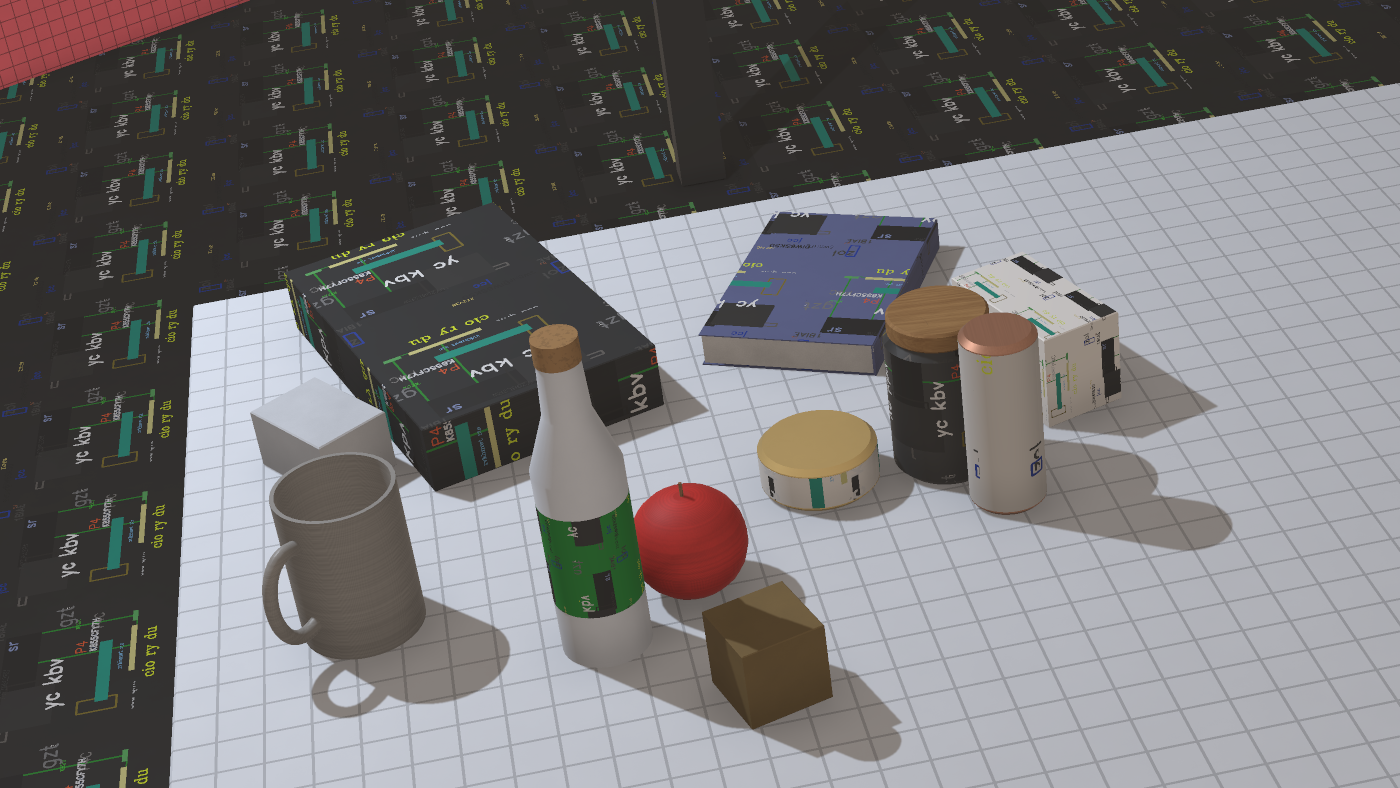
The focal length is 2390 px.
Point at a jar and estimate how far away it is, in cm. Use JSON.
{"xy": [928, 380], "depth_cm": 162.6}
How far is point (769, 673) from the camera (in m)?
1.46
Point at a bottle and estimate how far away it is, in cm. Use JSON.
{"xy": [585, 513], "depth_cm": 148.3}
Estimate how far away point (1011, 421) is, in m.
1.59
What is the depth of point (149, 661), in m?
2.97
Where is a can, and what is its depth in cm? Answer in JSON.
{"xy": [818, 460], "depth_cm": 165.8}
